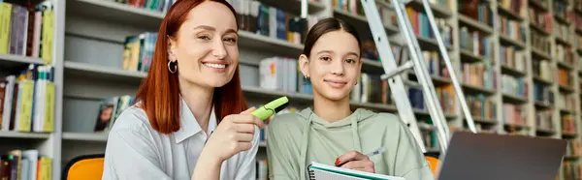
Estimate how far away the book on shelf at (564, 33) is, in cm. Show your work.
Opposite edges: (554, 21), (571, 43)
Physical size ≈ 35.3 cm
Apparent size = sqrt((571 - 554)^2 + (43 - 21)^2) = 28 px
Focal length ≈ 510 px
Distance from the camera = focal length * physical size / apparent size = 510 * 35.3 / 28 = 643.0 cm
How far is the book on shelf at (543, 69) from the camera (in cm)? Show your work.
Opposite edges: (533, 69), (552, 69)
Physical size ≈ 22.1 cm
Apparent size = 552 - 533 = 19 px
Distance from the camera = focal length * physical size / apparent size = 510 * 22.1 / 19 = 593.2 cm
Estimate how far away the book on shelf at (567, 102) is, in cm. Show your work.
Opposite edges: (558, 101), (575, 101)
Physical size ≈ 21.6 cm
Apparent size = 575 - 558 = 17 px
Distance from the camera = focal length * physical size / apparent size = 510 * 21.6 / 17 = 648.0 cm
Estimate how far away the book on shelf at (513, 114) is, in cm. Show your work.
Opposite edges: (503, 114), (526, 114)
Physical size ≈ 23.0 cm
Apparent size = 526 - 503 = 23 px
Distance from the camera = focal length * physical size / apparent size = 510 * 23.0 / 23 = 510.0 cm
